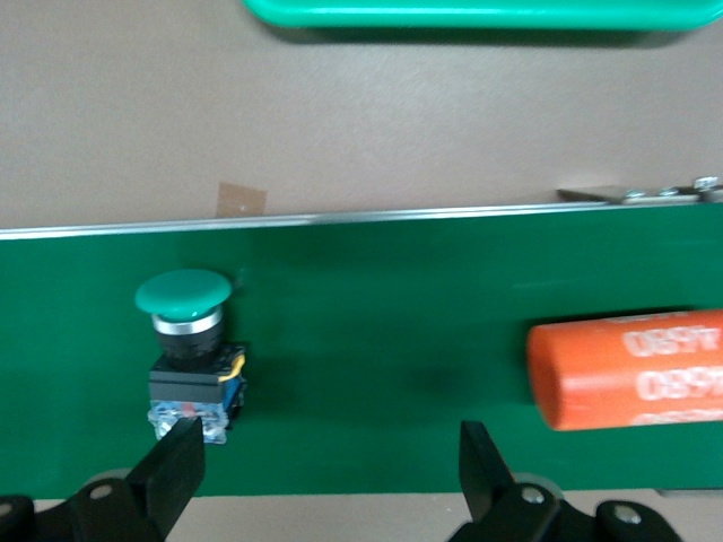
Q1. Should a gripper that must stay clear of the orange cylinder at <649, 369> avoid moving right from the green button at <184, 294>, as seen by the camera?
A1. yes

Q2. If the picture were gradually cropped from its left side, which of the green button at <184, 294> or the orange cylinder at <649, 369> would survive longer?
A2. the orange cylinder

